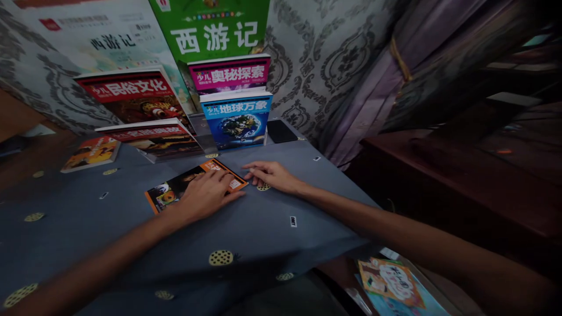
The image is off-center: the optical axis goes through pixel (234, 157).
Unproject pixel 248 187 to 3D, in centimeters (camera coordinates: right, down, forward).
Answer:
(3.3, 9.4, 32.4)

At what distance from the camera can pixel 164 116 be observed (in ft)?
1.076

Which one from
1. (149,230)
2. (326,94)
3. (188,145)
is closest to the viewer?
(149,230)

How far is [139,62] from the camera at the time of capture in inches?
9.91

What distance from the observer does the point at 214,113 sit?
30.0 centimetres

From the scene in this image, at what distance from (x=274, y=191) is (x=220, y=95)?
0.301 m

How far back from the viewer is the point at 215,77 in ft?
0.872

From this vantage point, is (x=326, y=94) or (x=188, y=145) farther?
(x=326, y=94)

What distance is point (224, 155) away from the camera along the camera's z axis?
0.417m

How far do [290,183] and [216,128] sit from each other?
237 millimetres

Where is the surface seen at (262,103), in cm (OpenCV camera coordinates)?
(5.9, -15.1, 29.3)

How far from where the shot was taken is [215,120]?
32.6cm

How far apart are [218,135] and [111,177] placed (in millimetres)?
354

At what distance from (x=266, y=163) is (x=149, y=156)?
1.131ft

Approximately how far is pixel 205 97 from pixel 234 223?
0.341m

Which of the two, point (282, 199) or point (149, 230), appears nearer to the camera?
point (149, 230)

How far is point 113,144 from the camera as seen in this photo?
1.659 ft

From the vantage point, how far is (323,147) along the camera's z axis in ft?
3.291

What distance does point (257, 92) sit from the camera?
0.966 ft

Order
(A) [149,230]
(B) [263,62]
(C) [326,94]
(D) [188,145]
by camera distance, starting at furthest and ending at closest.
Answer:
(C) [326,94] → (D) [188,145] → (B) [263,62] → (A) [149,230]

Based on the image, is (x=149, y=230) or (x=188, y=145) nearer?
(x=149, y=230)

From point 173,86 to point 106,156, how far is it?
39.4cm

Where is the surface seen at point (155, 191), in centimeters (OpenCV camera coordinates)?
(-19.5, 11.0, 34.2)
